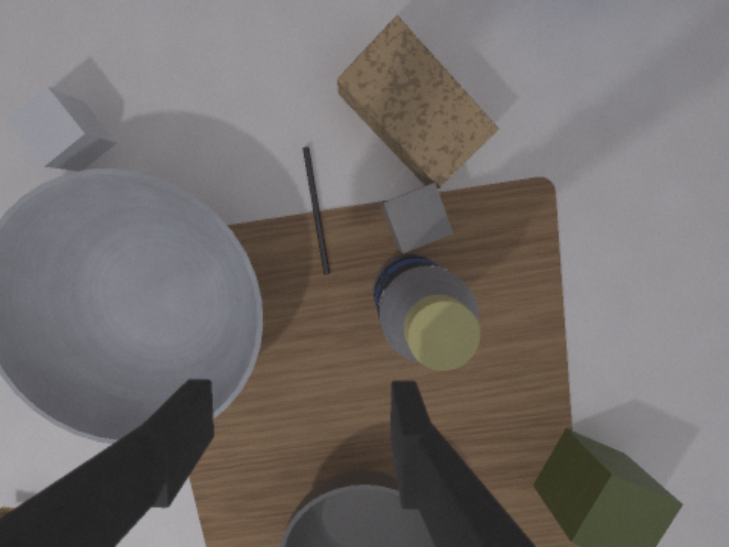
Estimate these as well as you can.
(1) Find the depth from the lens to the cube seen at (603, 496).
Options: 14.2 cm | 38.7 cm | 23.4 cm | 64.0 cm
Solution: 23.4 cm
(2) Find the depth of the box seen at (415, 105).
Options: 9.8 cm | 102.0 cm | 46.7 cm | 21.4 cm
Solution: 21.4 cm
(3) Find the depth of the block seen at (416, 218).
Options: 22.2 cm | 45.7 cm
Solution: 22.2 cm
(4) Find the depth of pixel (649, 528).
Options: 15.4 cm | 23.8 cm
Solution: 23.8 cm
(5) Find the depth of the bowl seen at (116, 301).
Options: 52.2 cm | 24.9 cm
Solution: 24.9 cm
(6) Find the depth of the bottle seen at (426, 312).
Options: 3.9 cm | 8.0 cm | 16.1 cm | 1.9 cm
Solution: 16.1 cm
